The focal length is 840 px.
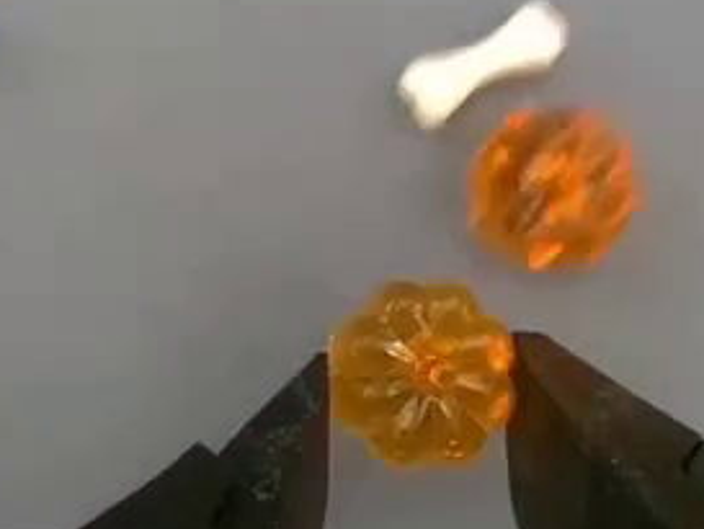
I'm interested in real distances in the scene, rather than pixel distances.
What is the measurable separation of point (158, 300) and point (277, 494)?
2.29 inches

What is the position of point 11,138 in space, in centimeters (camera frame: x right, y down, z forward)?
(-4.9, -1.8, 11.6)

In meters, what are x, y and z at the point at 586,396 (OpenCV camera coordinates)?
(0.024, 0.013, 0.088)

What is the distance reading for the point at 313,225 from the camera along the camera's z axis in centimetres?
12.1

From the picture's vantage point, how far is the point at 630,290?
0.420 ft

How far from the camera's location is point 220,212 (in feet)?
0.392

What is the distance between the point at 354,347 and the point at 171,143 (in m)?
0.042

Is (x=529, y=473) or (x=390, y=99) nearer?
(x=529, y=473)

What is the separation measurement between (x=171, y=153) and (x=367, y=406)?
4.7 centimetres

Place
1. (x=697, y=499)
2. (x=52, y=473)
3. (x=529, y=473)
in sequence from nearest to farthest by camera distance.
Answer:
(x=697, y=499)
(x=529, y=473)
(x=52, y=473)

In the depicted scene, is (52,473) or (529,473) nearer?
(529,473)

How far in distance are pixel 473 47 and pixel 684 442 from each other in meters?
0.069

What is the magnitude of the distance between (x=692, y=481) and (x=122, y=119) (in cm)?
8.7

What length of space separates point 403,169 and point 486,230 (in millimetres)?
15

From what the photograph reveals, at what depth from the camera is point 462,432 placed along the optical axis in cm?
10.0

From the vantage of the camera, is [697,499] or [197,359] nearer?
[697,499]

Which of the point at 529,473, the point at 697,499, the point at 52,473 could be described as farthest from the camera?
the point at 52,473

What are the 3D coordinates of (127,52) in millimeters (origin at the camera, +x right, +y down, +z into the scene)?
(-33, -31, 120)

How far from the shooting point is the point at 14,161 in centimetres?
11.5

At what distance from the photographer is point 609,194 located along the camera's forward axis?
121 millimetres

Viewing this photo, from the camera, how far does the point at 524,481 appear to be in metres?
0.090

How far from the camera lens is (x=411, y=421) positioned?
0.327 feet

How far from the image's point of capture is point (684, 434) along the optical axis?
3.07 inches
